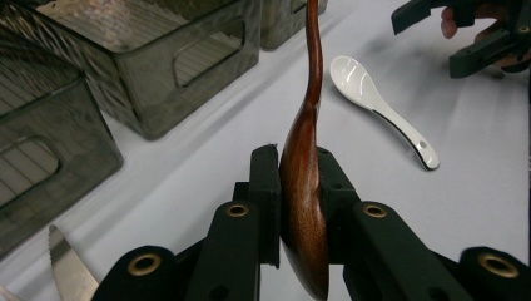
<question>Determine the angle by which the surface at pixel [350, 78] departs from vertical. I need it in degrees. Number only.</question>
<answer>74</answer>
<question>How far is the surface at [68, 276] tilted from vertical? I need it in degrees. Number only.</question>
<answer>83</answer>
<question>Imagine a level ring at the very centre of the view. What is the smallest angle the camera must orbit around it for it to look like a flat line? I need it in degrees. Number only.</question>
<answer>51</answer>
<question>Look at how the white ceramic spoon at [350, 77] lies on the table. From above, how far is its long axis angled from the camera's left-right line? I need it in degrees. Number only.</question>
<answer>65</answer>
